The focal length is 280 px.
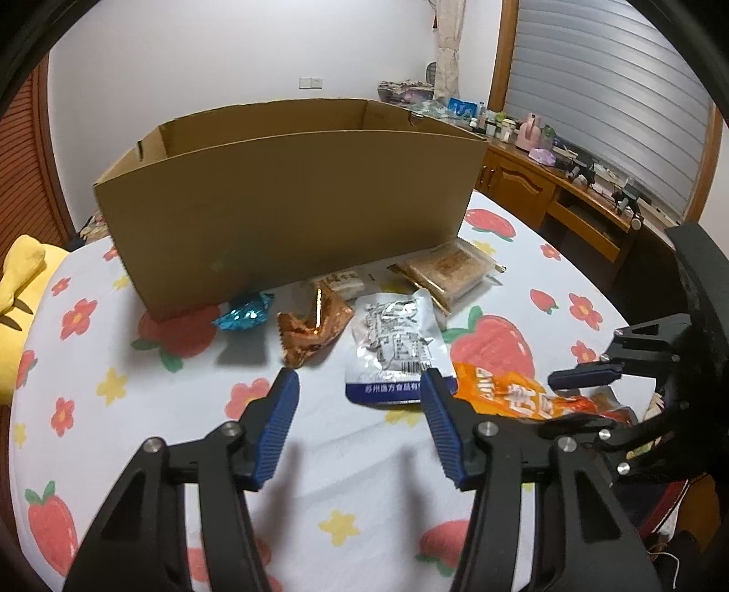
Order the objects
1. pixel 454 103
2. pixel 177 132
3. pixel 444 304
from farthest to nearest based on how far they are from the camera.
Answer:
pixel 454 103
pixel 177 132
pixel 444 304

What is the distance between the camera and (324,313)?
0.18m

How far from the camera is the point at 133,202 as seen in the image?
11.3 cm

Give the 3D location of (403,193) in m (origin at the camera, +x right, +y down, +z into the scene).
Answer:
(0.033, -0.087, 0.211)

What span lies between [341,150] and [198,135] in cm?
25.8

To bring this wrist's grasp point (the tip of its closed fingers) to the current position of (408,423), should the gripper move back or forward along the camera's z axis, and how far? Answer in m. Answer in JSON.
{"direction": "forward", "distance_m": 0.024}

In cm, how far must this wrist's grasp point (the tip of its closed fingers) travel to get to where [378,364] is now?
4.0

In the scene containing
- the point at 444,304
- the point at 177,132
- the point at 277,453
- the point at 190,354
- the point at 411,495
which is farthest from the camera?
the point at 177,132

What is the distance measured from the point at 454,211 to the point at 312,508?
0.27 metres

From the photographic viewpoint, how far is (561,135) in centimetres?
113.7

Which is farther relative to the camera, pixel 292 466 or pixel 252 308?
pixel 252 308

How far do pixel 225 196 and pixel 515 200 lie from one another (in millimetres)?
1423

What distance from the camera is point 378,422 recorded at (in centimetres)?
15.4

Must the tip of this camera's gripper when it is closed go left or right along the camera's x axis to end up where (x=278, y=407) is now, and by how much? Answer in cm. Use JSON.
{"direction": "left", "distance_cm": 2.9}

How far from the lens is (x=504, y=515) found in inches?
1.68

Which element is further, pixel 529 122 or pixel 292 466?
pixel 529 122

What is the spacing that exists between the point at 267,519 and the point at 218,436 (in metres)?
0.08

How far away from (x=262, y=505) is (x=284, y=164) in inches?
7.59

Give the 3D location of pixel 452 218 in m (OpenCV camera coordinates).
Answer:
(0.091, -0.085, 0.264)

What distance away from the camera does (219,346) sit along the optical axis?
178 mm

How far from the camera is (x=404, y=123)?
0.965ft

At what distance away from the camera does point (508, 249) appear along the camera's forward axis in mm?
307

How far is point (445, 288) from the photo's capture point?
0.21 m

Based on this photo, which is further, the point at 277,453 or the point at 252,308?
the point at 252,308

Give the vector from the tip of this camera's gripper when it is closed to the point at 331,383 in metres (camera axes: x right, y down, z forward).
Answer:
(-0.019, 0.016, 0.039)

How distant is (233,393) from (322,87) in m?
2.17

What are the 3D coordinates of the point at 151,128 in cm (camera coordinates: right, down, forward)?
(-138.4, -114.9, 117.1)
